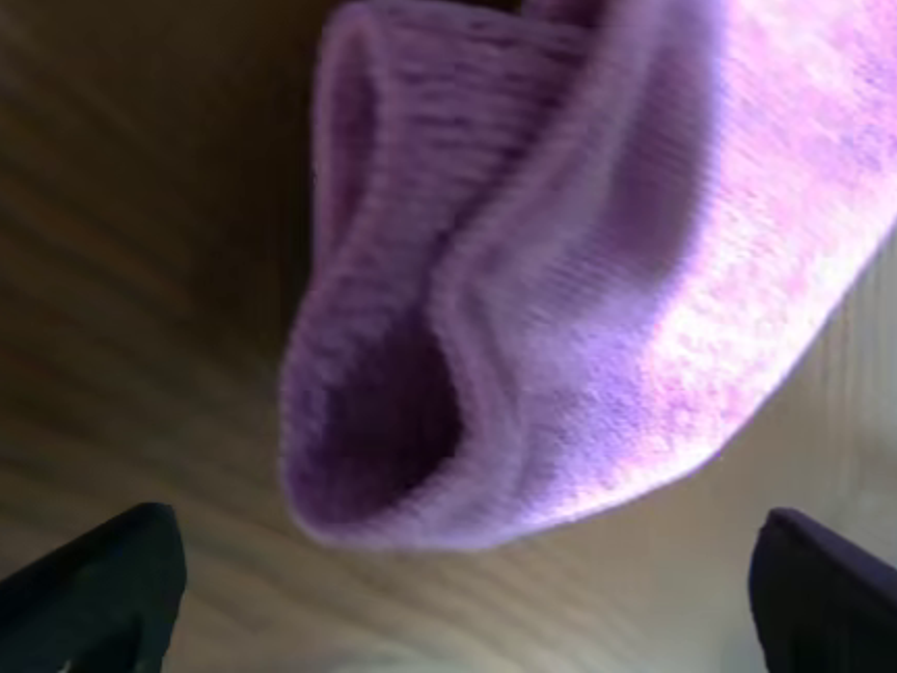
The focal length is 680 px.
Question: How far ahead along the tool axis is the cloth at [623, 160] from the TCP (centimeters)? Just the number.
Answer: 3.6

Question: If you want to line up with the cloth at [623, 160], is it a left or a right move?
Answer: right

